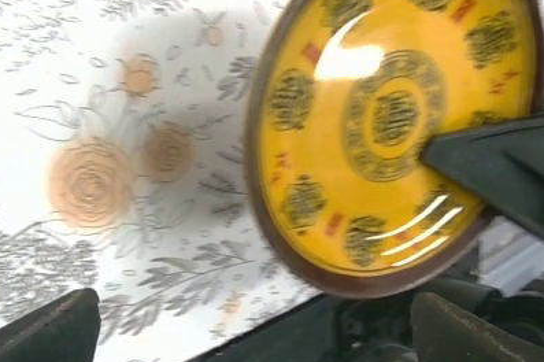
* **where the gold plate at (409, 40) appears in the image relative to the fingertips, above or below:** above
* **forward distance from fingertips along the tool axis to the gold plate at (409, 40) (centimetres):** 11.6
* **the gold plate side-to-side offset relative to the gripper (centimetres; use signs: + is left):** -6.0
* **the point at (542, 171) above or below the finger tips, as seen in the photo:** above
